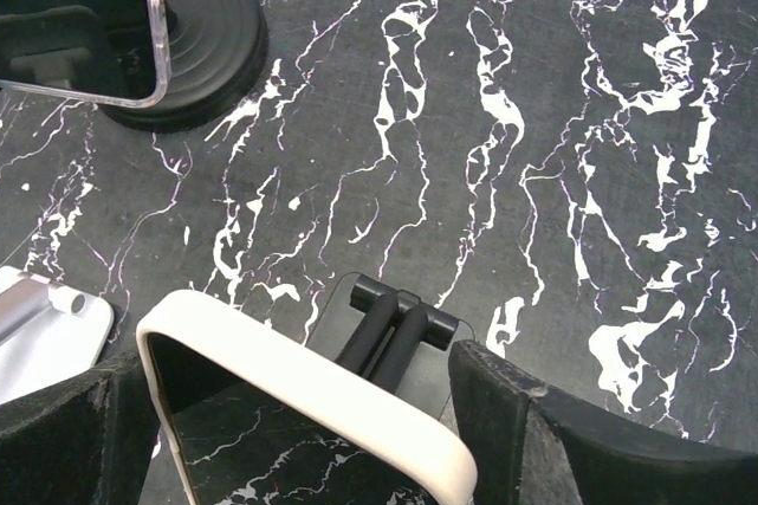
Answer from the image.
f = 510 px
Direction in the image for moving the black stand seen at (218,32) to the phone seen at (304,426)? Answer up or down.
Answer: Down.
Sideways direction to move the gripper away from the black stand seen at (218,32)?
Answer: Right.
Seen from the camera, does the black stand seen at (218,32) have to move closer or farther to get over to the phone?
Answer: Closer.
